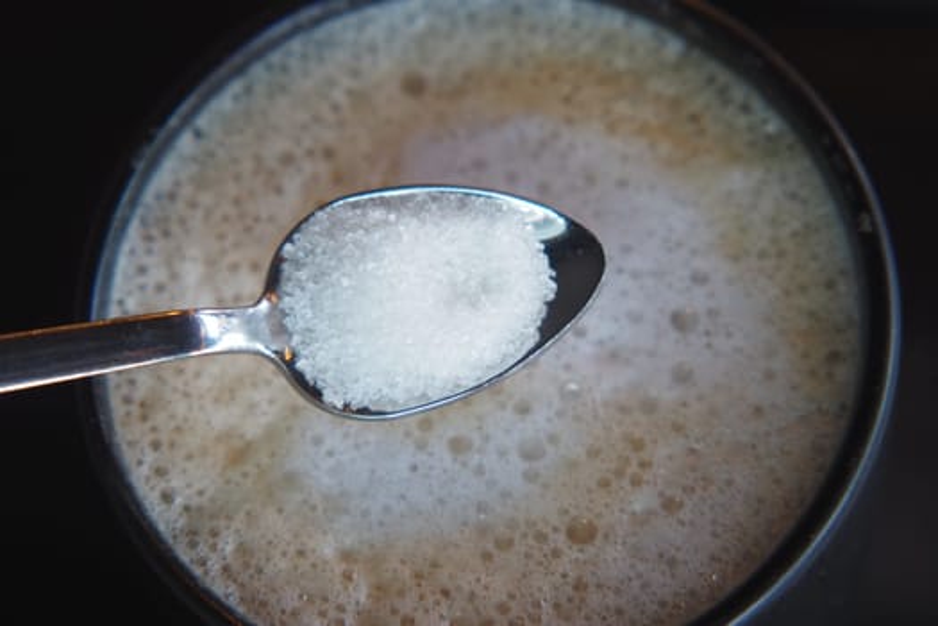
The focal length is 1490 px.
Find the depth of the pile of sugar @ column 413, row 297. Report lengths in m. A rough figure will do. Answer in JSON.
Answer: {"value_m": 0.20}
distance camera pixel column 847, row 188
Report lengths in m. A rough figure will do. Answer in JSON.
Answer: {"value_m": 0.20}
the depth at pixel column 352, row 158 in m? A rough figure will do. Answer in JSON.
Answer: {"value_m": 0.22}
How far away from the viewer does pixel column 581, row 176 sit in m? A rough figure will do. Answer in JSON.
Answer: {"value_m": 0.22}
Measure the straight-line distance from the pile of sugar @ column 413, row 297 to pixel column 352, row 158. Report lengths in m. A rough figure will do. Answer in JSON.
Answer: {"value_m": 0.03}
How much distance separates the camera from pixel column 170, row 224 in m? A rough figure will do. Answer in JSON.
Answer: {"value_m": 0.21}
